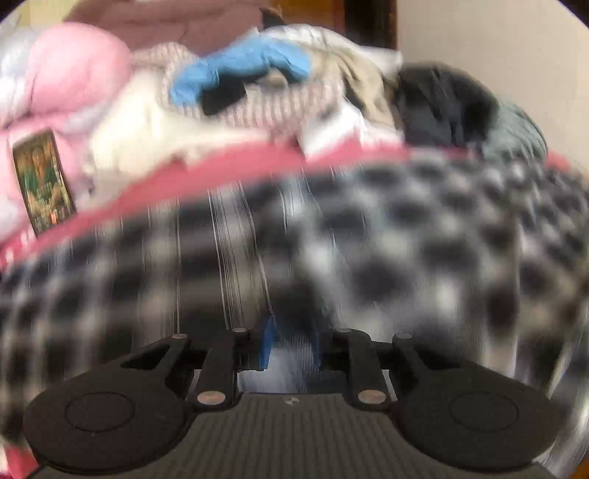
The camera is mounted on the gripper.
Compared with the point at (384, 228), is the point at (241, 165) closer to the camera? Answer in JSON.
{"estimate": false}
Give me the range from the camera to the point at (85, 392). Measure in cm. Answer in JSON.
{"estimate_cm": 4.8}
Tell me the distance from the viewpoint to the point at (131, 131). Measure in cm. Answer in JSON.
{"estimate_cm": 26.0}
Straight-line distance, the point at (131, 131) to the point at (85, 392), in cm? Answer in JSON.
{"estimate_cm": 31.2}
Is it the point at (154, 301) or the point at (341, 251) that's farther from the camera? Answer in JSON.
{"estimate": "point at (341, 251)"}
